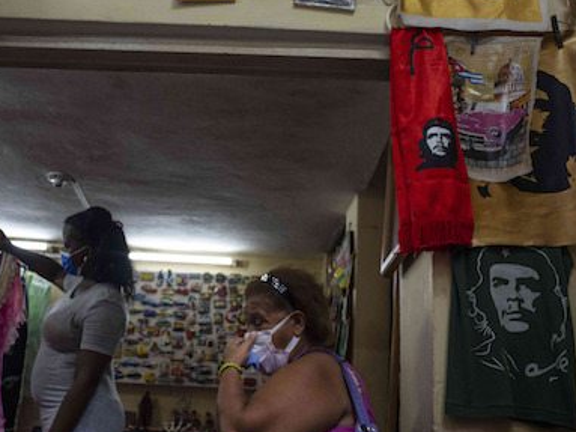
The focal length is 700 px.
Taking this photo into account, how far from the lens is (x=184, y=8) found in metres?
2.75

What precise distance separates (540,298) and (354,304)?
7.30 ft

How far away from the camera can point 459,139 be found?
8.76 ft

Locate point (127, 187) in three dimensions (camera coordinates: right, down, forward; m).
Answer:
(-1.21, -0.22, 5.17)

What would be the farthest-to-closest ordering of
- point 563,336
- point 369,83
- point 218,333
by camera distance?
1. point 218,333
2. point 369,83
3. point 563,336

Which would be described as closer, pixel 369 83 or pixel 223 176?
pixel 369 83

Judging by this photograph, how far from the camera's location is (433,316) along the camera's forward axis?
2561mm

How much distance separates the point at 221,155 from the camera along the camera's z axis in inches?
180

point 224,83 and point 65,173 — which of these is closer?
point 224,83

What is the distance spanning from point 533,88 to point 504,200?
45cm

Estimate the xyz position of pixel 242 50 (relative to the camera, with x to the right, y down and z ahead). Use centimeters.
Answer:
(-18, -66, 278)

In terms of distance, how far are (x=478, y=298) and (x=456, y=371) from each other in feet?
0.90

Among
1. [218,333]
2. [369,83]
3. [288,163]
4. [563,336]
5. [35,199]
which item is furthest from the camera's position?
[218,333]

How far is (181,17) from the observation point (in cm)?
273

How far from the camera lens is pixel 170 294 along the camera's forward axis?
6659mm

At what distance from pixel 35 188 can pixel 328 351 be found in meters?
3.85

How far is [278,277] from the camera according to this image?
228 centimetres

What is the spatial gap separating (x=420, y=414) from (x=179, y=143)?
243 cm

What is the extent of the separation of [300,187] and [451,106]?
8.10ft

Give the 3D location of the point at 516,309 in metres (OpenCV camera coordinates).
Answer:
(0.81, 0.33, 2.57)

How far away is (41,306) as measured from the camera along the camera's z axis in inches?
237

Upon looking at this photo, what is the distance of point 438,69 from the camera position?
2720 mm

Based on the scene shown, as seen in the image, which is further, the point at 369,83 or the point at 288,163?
the point at 288,163
